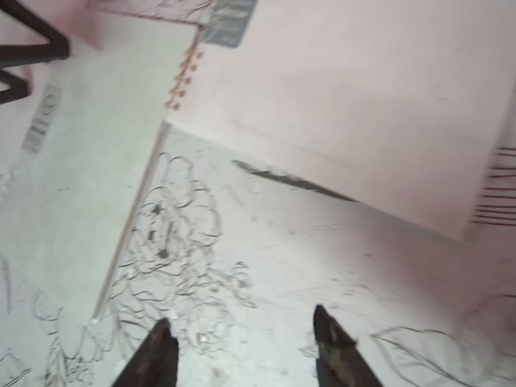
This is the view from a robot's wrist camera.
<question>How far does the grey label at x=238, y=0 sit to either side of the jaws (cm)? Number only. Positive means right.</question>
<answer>-0.7</answer>
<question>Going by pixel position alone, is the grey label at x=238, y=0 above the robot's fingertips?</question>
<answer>yes</answer>
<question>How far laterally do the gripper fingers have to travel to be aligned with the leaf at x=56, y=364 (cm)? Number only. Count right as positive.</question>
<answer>-13.9</answer>
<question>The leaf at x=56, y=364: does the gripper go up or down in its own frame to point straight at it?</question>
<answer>down</answer>
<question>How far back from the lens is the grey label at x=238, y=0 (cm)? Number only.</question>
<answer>22.5</answer>
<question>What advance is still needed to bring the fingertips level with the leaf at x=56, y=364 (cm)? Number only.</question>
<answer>7.8</answer>
